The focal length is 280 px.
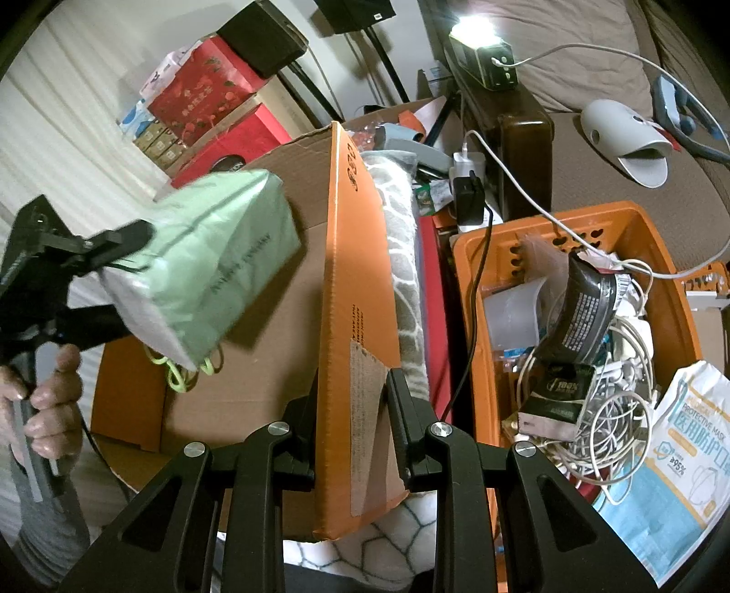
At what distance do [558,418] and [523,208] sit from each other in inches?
11.71

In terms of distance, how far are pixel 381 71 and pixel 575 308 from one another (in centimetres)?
100.0

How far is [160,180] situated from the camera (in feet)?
2.082

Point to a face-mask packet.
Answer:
[671, 465]

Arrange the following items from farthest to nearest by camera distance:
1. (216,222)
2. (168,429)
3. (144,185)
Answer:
(144,185), (168,429), (216,222)

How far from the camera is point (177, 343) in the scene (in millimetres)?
132

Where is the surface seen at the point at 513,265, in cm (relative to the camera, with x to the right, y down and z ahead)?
(17.1, -4.2, 27.3)

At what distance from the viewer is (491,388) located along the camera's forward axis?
0.198 meters

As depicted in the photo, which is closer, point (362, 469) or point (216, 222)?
point (362, 469)

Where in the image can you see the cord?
(183, 370)

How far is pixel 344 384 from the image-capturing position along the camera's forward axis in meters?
0.089

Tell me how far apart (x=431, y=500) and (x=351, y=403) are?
3.88 inches

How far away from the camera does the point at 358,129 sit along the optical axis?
0.618m

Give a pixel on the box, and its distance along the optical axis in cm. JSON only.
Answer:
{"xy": [274, 329], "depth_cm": 23.3}

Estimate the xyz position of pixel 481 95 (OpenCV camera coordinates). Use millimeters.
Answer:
(182, -309, 302)

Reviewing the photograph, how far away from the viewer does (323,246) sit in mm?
253

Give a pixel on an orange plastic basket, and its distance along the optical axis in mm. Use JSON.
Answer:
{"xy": [497, 264], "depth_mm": 278}

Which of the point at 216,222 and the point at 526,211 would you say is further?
the point at 526,211

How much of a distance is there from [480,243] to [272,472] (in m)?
0.261

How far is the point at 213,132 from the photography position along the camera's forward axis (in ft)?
1.871

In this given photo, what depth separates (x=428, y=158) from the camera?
48.7 cm
